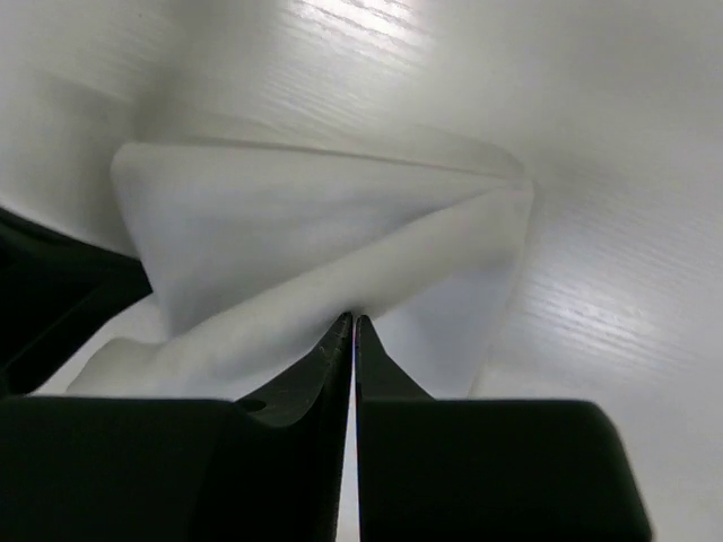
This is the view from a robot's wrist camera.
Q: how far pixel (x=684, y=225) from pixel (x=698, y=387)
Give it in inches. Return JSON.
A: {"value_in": 3.5}
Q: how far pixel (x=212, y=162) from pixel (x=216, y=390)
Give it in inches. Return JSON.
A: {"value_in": 4.1}
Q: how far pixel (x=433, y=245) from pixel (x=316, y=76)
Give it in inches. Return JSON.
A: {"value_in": 3.1}
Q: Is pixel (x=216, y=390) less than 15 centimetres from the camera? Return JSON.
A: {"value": false}
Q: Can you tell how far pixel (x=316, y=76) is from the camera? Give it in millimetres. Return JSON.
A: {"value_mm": 166}
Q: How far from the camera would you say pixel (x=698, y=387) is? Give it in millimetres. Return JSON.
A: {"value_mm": 208}
